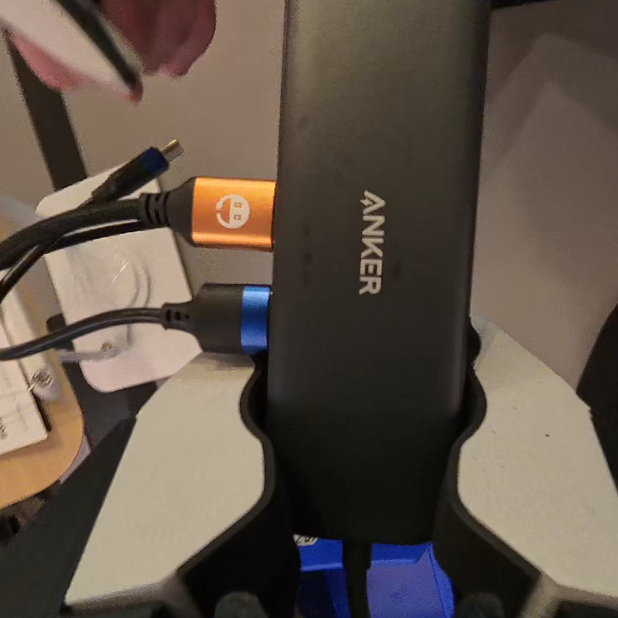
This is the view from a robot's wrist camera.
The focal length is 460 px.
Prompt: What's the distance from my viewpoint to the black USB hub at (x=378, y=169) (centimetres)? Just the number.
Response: 9.1

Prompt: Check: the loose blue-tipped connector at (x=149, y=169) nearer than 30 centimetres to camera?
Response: yes

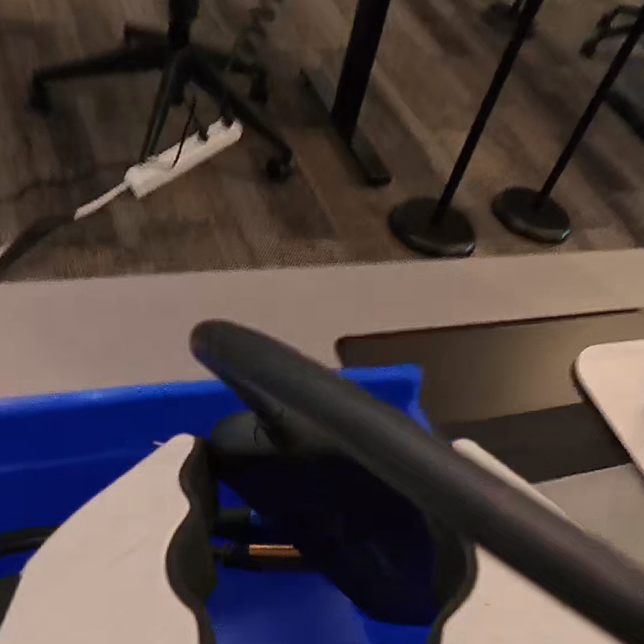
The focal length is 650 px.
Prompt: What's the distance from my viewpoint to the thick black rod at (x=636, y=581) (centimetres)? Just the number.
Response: 5.4

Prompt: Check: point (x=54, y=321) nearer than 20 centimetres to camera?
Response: no

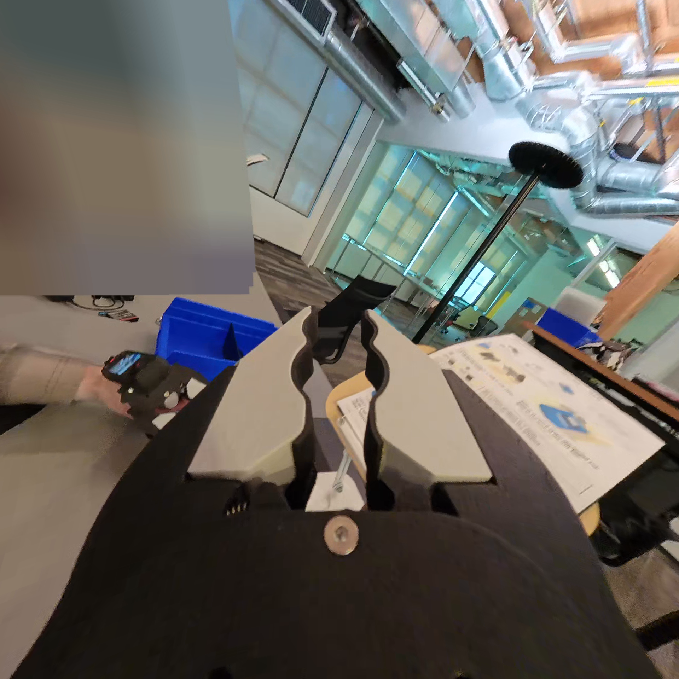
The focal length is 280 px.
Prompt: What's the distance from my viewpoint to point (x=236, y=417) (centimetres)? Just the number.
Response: 7.6

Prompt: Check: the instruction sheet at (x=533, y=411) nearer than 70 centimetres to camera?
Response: yes

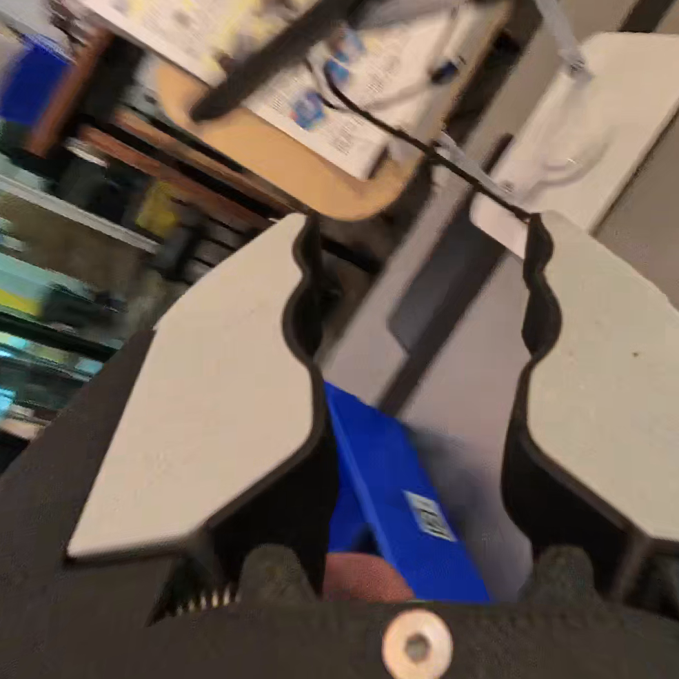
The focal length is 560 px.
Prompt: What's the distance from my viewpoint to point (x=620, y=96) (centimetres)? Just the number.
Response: 43.3

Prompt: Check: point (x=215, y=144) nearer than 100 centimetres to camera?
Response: yes

